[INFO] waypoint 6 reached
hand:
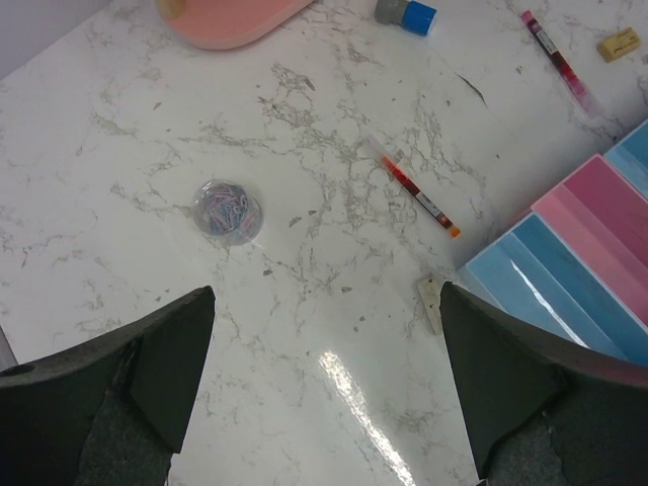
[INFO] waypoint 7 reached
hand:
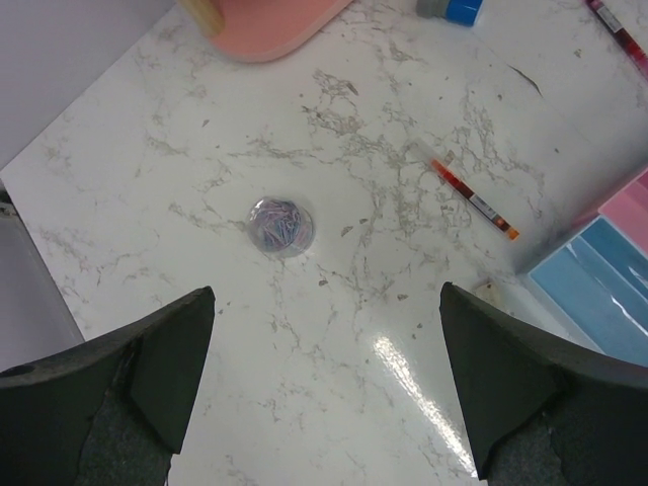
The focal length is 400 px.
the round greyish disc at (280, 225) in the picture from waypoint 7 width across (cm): 7.2
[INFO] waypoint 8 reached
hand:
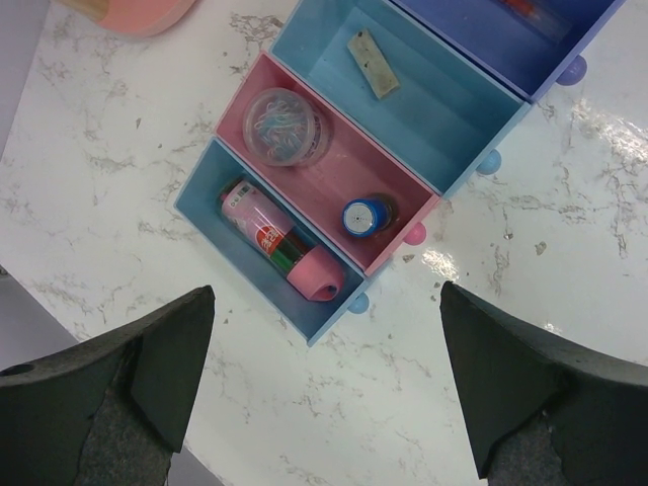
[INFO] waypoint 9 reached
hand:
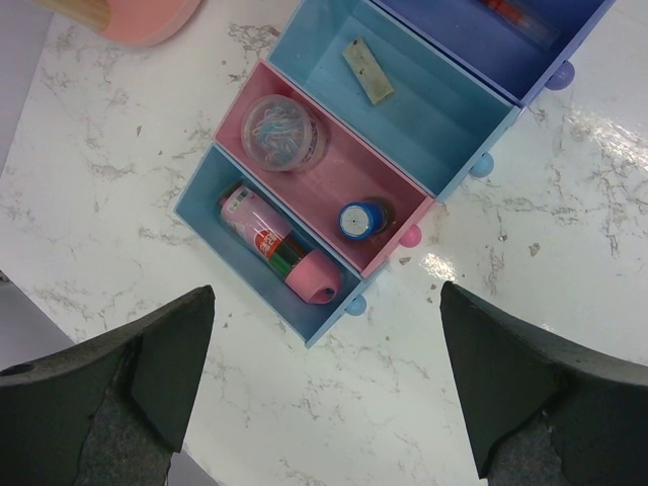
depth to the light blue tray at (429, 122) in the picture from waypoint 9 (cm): 32.7
